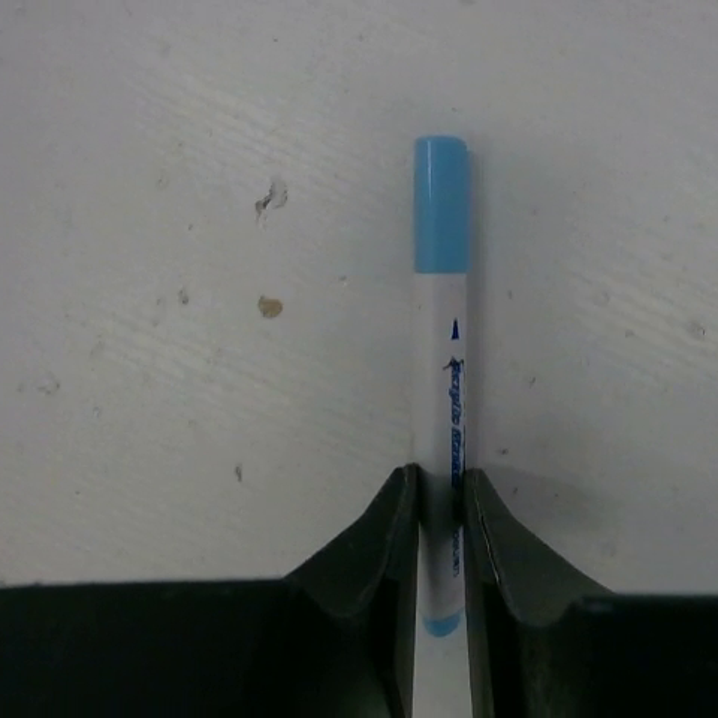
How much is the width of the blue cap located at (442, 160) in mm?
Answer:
12
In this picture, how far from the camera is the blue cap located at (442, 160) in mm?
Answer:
127
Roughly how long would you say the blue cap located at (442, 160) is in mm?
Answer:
29
